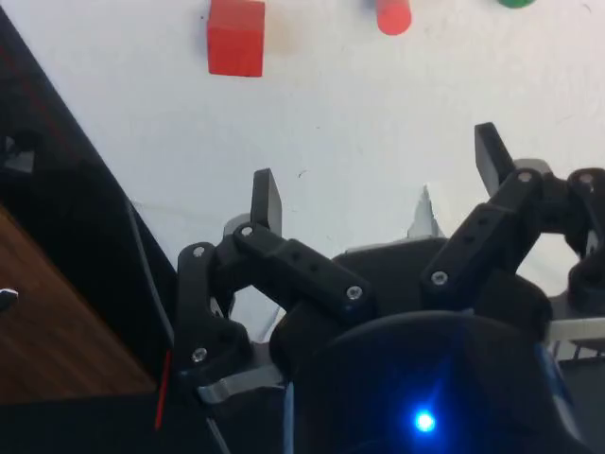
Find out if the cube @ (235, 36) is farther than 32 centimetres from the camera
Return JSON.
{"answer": true}
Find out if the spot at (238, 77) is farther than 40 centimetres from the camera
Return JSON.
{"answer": true}
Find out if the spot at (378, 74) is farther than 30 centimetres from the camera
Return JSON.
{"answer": true}
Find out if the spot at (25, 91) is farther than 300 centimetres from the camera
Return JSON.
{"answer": false}
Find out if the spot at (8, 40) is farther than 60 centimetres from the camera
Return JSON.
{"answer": true}
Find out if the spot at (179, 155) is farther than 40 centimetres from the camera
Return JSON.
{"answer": true}
